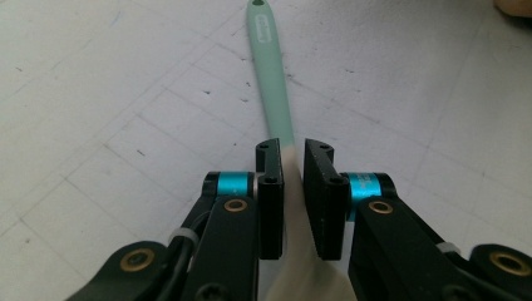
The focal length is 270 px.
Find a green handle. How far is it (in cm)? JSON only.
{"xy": [261, 28], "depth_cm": 15.3}
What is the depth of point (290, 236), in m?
0.09
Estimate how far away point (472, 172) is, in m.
0.12
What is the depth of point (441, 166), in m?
0.12
